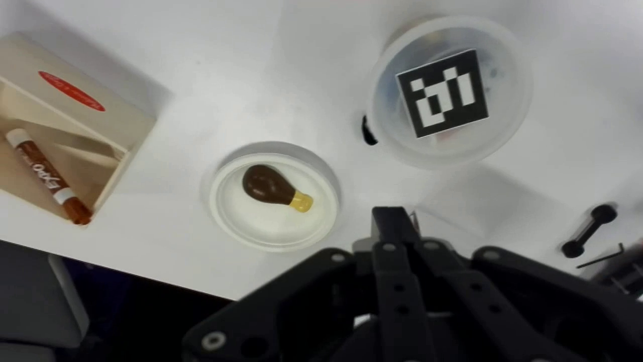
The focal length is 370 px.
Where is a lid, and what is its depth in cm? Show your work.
Pixel: (443, 39)
Endpoints: (367, 108), (531, 75)
Apparent span = sqrt((531 - 367)**2 + (108 - 75)**2) = 167 px
True span ~ 11.8 cm
Depth = focal length * true span / apparent span = 370 * 11.8 / 167 = 26.1 cm
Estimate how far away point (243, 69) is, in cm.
34.5
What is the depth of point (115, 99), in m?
0.360
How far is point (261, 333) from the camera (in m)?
0.089
